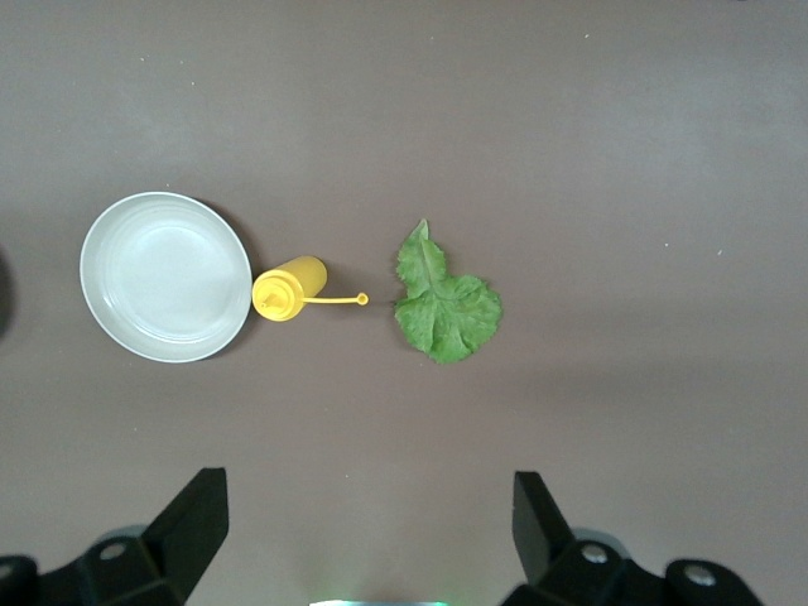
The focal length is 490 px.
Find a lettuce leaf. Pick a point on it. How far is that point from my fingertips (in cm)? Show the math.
Where the fingertips would meet: pixel (374, 482), depth ≈ 16.4 cm
Lettuce leaf: pixel (447, 314), depth ≈ 57.9 cm
Forward = object depth - fingertip depth = 57.9 - 16.4 = 41.5 cm
Right of the fingertips ≈ 5.8 cm
Down from the fingertips ≈ -4.8 cm
Straight-line distance = √(forward² + right² + down²) = √(41.5² + 5.8² + (-4.8)²) = 42.2 cm
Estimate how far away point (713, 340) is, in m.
0.59
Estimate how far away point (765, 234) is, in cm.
56.6
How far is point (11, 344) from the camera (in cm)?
60.1
